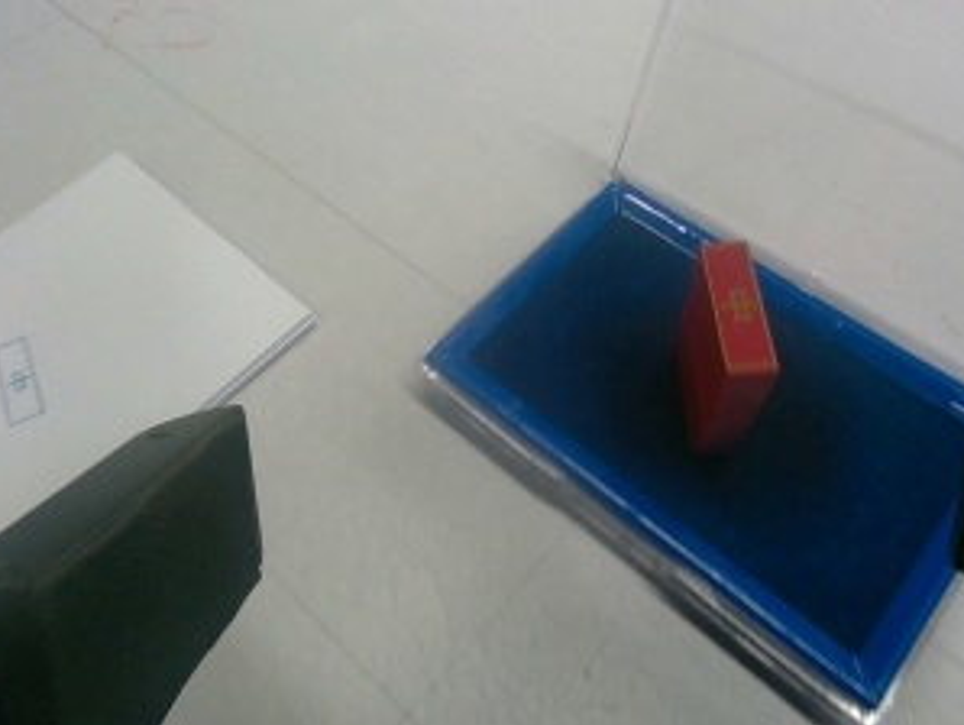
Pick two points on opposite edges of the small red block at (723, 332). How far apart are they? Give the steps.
True size ≈ 4.4 cm
Edges: (713, 243), (737, 439)
Apparent size = √((737 - 713)² + (439 - 243)²) = 197 px
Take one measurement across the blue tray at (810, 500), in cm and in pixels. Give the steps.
True size ≈ 13.3 cm
Edges: (482, 298), (950, 580)
Apparent size = √((950 - 482)² + (580 - 298)²) = 546 px
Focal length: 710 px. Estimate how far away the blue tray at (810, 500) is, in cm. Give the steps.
Distance from the camera = focal length × true size / apparent size = 710 × 13.3 / 546 = 17.3 cm
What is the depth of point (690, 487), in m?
0.17
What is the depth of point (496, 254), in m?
0.22
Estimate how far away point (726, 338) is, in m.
0.14
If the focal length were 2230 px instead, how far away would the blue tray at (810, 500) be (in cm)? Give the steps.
Distance from the camera = focal length × true size / apparent size = 2230 × 13.3 / 546 = 54.3 cm
